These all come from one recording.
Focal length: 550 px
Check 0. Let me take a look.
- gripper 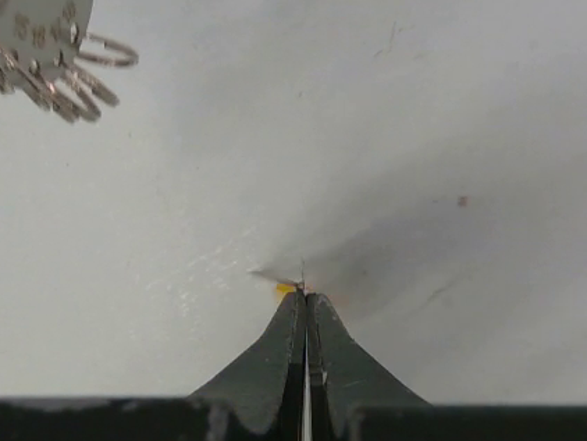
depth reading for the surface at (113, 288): 21.1 cm
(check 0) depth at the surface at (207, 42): 21.7 cm
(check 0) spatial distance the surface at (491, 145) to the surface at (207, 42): 11.8 cm
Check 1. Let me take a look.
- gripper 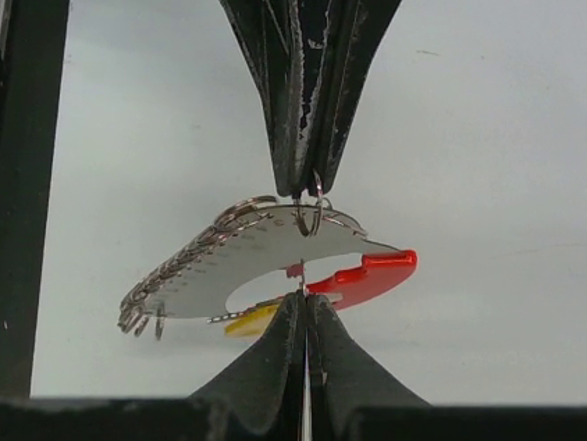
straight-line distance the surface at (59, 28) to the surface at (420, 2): 33.6 cm
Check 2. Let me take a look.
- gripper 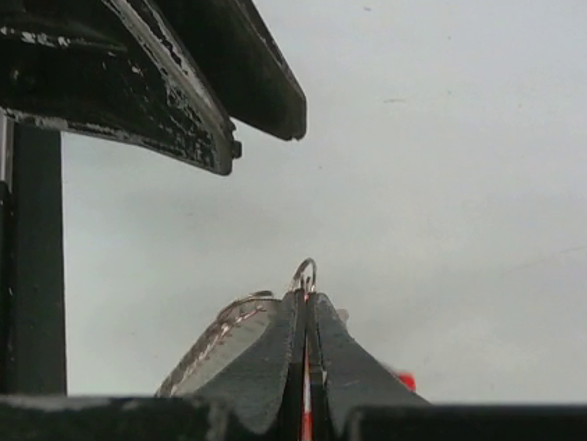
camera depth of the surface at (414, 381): 39.7 cm
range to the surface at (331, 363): 9.2 cm
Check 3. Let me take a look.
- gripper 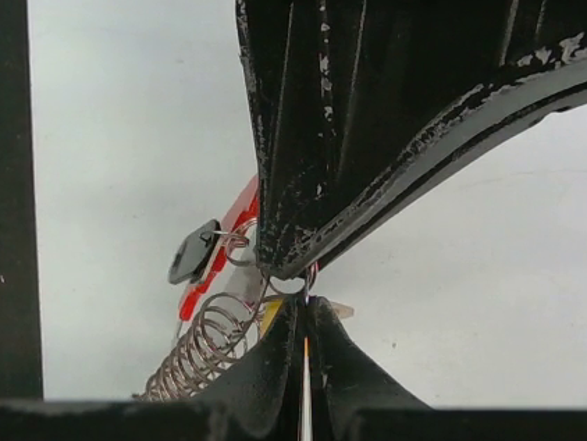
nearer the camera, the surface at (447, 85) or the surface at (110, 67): the surface at (447, 85)
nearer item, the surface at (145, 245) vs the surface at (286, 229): the surface at (286, 229)
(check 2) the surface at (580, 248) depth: 49.4 cm
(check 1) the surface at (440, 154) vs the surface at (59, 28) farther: the surface at (440, 154)
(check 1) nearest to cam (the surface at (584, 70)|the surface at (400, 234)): the surface at (400, 234)
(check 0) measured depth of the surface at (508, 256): 20.9 cm
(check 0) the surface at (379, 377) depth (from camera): 8.6 cm
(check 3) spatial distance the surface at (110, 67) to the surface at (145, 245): 12.2 cm
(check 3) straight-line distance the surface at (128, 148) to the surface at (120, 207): 4.1 cm
